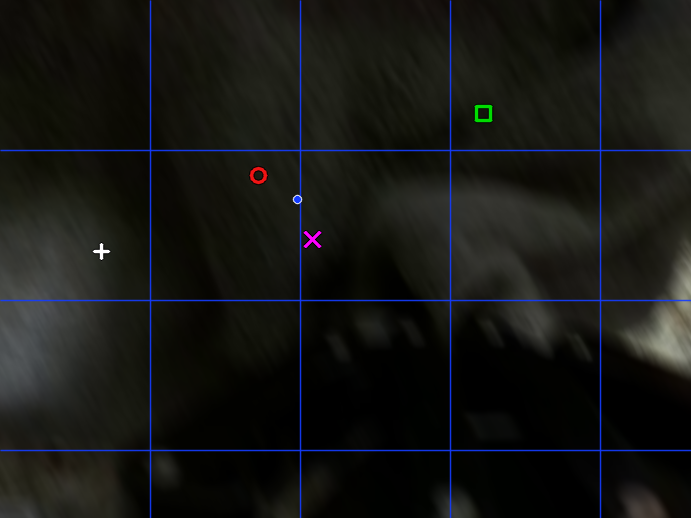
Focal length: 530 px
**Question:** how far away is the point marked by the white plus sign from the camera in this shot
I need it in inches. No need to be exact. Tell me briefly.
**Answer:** The depth is 7 inches.

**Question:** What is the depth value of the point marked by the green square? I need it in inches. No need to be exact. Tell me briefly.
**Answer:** 7 inches from the camera.

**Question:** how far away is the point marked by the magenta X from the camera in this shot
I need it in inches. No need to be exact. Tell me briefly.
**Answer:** Around 7 inches.

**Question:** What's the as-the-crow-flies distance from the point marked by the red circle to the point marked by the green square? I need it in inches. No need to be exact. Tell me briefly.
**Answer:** About 3 inches apart.

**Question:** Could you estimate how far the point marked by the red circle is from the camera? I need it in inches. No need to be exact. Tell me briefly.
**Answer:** About 6 inches from the camera.

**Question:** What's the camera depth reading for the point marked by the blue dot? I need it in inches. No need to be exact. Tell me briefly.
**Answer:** Close to 6 inches.

